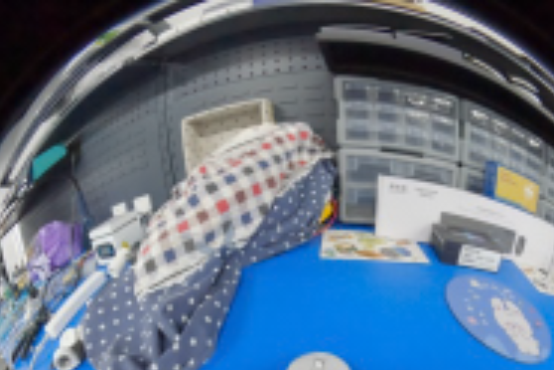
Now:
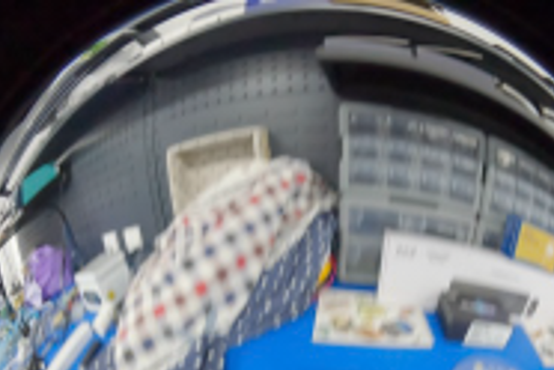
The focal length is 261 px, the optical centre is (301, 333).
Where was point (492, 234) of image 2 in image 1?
[474, 179]
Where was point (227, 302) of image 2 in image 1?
[244, 222]
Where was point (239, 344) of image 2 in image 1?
[254, 261]
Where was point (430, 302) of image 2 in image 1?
[424, 235]
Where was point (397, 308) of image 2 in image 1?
[394, 240]
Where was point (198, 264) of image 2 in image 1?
[219, 188]
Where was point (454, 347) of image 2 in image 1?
[449, 266]
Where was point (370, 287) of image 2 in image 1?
[369, 226]
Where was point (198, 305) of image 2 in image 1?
[218, 220]
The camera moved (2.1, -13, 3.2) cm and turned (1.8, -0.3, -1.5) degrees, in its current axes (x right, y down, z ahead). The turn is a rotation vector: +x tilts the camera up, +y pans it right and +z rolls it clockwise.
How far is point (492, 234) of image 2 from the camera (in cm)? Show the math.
Match in image 1: (474, 179)
Lens distortion: too large to triangulate
Depth by eye ≈ 39.6 cm
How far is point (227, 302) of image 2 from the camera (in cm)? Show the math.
Match in image 1: (244, 222)
Lens distortion: too large to triangulate
Depth by eye ≈ 37.5 cm
